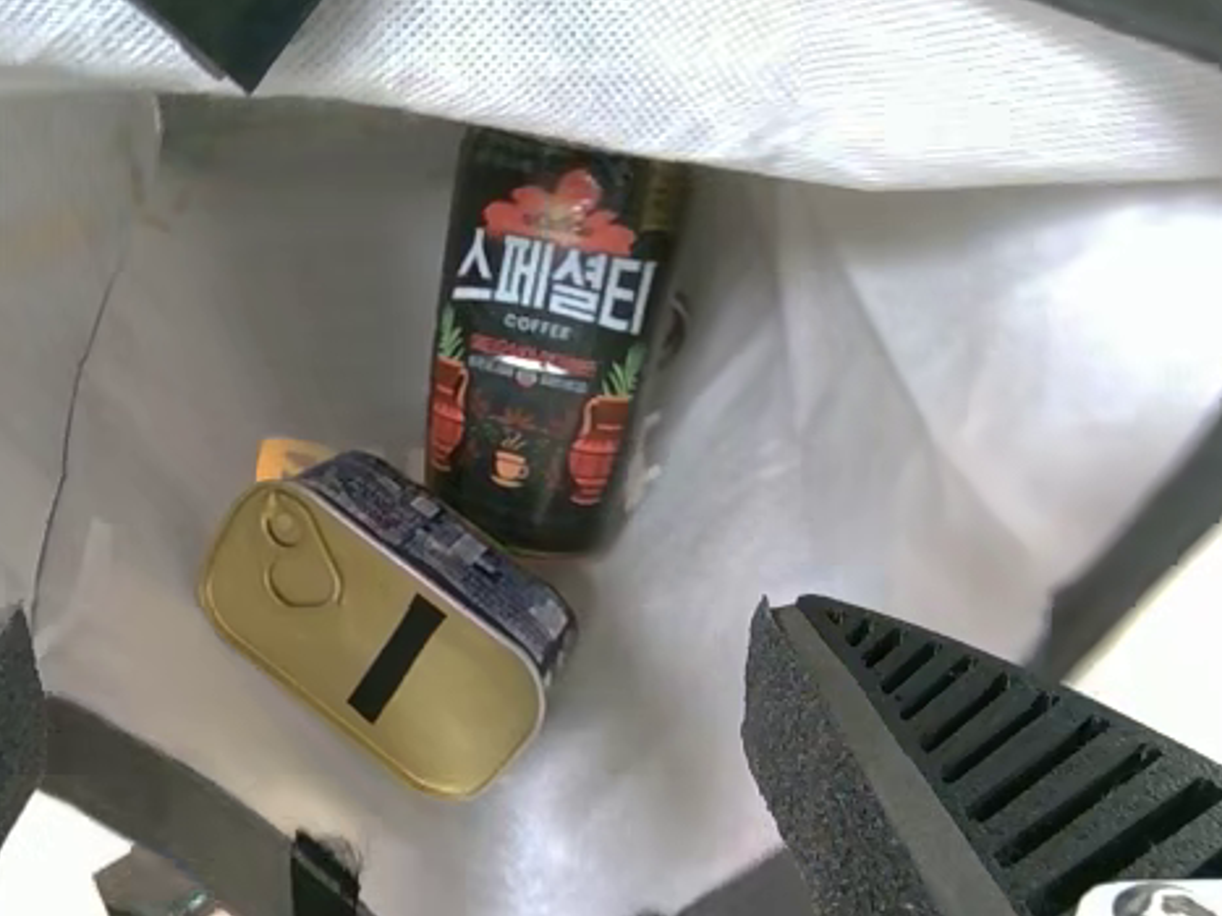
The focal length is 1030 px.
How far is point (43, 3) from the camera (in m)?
0.130
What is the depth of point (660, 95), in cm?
14.5
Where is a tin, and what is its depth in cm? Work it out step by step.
Position in the image: (375, 632)
Opposite edges: (242, 500), (535, 728)
Span in the image = sqrt((535 - 242)^2 + (728 - 500)^2) = 371 px
Physical span ≈ 10.1 cm
Distance from the camera = focal length * physical span / span in the image = 1030 * 10.1 / 371 = 28.0 cm
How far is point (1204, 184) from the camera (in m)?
0.134
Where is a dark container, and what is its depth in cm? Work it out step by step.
Position in the image: (545, 354)
Opposite edges: (439, 327), (644, 368)
Span in the image = sqrt((644 - 439)^2 + (368 - 327)^2) = 209 px
Physical span ≈ 6.0 cm
Distance from the camera = focal length * physical span / span in the image = 1030 * 6.0 / 209 = 29.6 cm
